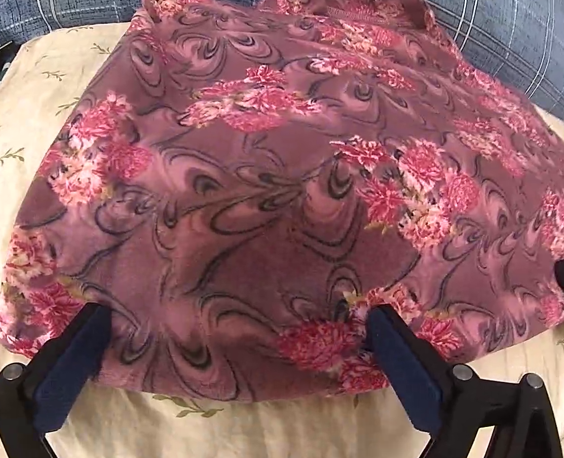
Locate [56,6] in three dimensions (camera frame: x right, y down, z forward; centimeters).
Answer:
(-22.6, -23.5, 18.1)

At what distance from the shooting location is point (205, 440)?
0.286 ft

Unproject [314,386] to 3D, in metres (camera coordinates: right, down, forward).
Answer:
(0.013, 0.057, 0.100)

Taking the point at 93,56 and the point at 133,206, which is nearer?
the point at 133,206

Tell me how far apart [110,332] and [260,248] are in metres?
0.065

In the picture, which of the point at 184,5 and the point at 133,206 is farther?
the point at 184,5

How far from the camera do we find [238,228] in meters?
0.114

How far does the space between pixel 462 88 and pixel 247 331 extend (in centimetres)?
26.5

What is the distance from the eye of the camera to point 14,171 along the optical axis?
0.124 meters

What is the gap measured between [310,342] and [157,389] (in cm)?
5.7

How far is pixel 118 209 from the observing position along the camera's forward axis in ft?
0.355

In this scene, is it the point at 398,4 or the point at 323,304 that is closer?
the point at 323,304

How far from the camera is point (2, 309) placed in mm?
76

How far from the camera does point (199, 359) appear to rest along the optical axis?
94mm

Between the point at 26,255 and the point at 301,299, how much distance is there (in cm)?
10.9

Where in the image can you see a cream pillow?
(204,453)

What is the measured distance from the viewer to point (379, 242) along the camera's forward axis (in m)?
0.127

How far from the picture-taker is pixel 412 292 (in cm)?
12.2
